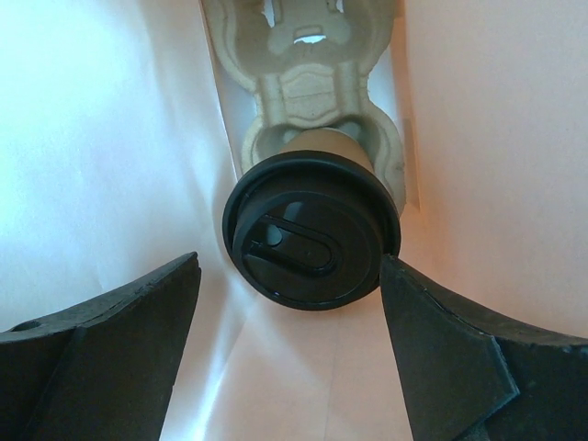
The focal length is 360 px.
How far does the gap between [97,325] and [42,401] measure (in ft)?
0.058

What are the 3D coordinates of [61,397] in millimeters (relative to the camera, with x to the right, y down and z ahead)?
(-44, 33, 66)

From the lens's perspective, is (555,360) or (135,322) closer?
(555,360)

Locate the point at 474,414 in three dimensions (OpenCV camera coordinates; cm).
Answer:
(3.4, 3.8, 6.9)

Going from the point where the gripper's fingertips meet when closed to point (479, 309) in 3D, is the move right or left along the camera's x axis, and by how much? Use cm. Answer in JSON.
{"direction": "right", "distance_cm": 5.1}

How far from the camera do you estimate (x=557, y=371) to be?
0.048m

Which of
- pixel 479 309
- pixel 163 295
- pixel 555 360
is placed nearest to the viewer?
pixel 555 360

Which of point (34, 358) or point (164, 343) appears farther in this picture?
point (164, 343)

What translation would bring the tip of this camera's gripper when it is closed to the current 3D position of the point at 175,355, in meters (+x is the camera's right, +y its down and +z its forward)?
(-0.038, 0.028, -0.026)

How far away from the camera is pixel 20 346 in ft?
0.186

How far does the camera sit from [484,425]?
0.226 feet

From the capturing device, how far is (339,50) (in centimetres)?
20.9

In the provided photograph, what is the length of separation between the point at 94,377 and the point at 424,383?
80 millimetres

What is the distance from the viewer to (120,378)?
87mm

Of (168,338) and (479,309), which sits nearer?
(479,309)

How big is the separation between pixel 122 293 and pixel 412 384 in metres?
0.088

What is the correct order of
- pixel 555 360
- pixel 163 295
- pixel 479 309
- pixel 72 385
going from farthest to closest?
pixel 163 295, pixel 479 309, pixel 72 385, pixel 555 360

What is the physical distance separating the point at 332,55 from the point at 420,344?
0.170 m

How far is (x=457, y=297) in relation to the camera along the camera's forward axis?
0.327ft

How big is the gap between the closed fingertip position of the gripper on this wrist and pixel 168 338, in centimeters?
5.4

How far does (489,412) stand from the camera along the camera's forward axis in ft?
0.213

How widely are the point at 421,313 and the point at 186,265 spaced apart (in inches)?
3.31

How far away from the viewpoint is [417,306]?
0.102 m

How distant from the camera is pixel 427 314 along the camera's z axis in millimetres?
95

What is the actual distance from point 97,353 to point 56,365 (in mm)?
13

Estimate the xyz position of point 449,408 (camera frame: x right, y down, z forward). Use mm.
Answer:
(33, 42, 80)
